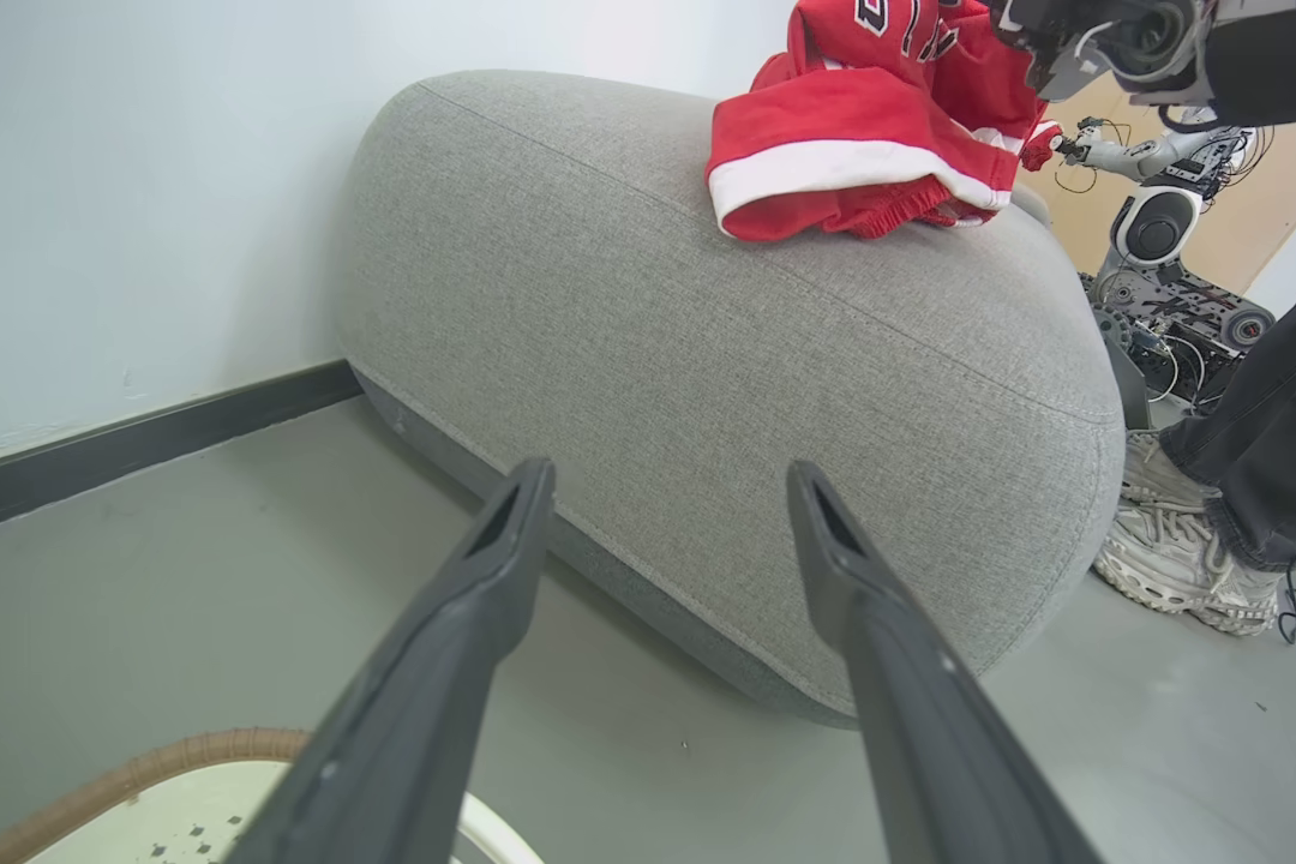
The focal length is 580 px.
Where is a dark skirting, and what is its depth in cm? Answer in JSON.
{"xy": [108, 451], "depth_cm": 42.2}
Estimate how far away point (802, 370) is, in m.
0.304
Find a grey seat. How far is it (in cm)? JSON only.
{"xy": [735, 359], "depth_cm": 31.4}
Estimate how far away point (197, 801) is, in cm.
21.6
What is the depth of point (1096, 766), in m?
0.537
